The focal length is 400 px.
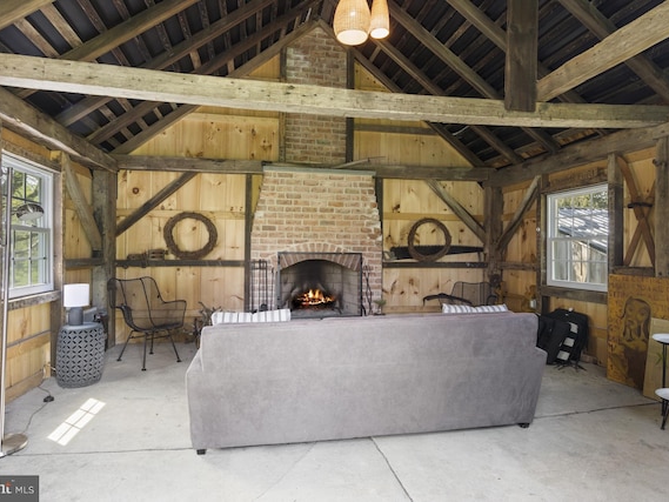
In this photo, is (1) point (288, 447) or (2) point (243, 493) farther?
(1) point (288, 447)

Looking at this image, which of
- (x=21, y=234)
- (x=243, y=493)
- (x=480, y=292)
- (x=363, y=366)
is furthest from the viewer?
(x=480, y=292)

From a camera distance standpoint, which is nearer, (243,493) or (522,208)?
(243,493)

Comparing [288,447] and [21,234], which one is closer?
[288,447]

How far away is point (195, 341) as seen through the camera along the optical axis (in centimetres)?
579

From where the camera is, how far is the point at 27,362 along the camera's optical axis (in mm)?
3964

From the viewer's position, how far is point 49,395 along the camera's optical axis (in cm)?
369

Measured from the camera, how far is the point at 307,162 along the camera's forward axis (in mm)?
6359

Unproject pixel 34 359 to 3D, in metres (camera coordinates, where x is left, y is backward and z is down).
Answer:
(3.04, -4.09, 1.10)

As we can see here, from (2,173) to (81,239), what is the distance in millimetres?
2570

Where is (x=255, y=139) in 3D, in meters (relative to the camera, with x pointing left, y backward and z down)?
(1.23, -6.29, -1.74)

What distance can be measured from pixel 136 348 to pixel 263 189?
284 cm

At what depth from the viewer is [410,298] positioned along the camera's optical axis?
674 cm

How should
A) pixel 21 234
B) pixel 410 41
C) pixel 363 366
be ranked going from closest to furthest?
pixel 363 366
pixel 21 234
pixel 410 41

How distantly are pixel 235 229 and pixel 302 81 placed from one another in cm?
254

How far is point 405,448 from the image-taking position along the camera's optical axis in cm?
281

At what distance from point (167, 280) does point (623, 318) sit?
5.85m

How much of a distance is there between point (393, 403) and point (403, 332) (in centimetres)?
53

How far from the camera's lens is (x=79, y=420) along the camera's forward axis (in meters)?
3.24

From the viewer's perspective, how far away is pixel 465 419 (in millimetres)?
3019

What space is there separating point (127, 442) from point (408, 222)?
16.7ft

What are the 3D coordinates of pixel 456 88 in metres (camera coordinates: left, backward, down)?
(-1.68, -5.55, -2.23)

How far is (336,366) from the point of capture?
2.75 m
